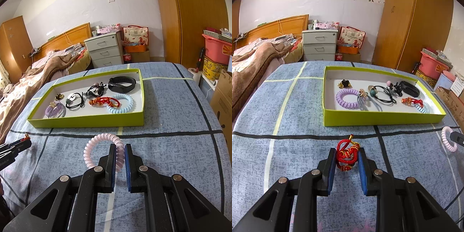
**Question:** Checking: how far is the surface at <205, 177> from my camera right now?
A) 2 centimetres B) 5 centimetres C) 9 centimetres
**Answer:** C) 9 centimetres

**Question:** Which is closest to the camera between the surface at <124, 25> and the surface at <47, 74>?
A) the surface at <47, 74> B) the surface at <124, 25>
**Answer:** A) the surface at <47, 74>

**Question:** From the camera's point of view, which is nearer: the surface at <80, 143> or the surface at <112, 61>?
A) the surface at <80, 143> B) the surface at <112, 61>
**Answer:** A) the surface at <80, 143>

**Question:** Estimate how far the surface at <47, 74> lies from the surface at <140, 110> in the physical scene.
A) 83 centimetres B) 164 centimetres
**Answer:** A) 83 centimetres

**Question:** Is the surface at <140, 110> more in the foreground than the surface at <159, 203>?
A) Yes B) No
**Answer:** B) No

